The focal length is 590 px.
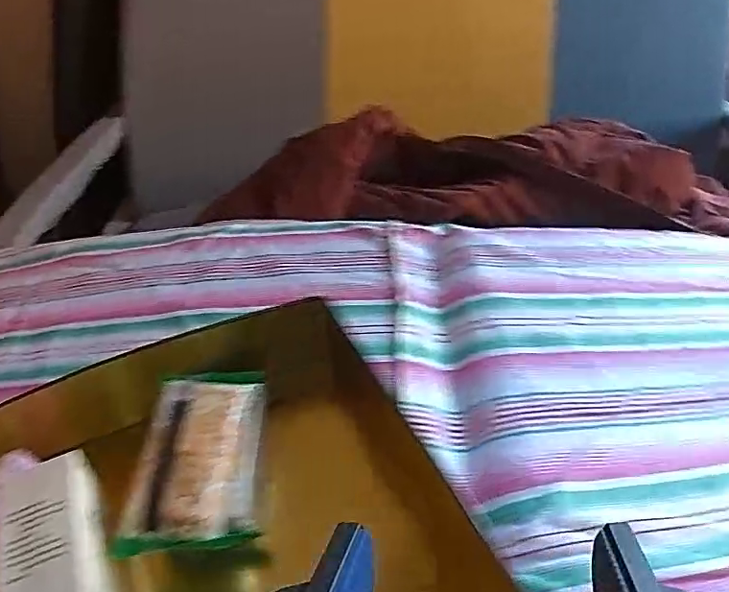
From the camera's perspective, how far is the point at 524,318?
416 millimetres

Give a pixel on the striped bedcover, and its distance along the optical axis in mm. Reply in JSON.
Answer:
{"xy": [592, 382], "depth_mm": 360}

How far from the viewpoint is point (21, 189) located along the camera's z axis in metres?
1.32

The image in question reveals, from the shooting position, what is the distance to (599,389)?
354 millimetres

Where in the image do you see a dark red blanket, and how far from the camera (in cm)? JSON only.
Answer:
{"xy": [496, 171], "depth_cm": 63.4}

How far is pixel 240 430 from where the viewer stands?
302 mm

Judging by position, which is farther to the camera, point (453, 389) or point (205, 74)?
point (205, 74)

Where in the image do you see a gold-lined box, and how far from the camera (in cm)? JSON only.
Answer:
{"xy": [400, 420], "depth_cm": 27.7}

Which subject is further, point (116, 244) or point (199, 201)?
point (199, 201)

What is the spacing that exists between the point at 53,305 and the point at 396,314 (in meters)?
0.31

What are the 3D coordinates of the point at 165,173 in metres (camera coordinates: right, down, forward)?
(-0.367, -0.228, 1.025)

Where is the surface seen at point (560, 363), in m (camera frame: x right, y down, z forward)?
(0.130, 0.044, 0.377)

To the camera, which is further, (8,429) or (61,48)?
(61,48)

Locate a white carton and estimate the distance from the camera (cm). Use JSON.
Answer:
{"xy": [55, 564], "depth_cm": 21.6}

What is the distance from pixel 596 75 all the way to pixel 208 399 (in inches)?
35.61

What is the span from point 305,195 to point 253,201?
60 mm

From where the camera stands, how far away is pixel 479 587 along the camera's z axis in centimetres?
23.3

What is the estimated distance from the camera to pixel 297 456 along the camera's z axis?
0.33 m

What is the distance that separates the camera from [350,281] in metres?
0.46

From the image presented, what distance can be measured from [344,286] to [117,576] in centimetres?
27.4

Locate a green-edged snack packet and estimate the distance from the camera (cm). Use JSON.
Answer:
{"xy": [199, 468], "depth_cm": 27.4}

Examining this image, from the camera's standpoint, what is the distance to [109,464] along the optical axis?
328 mm
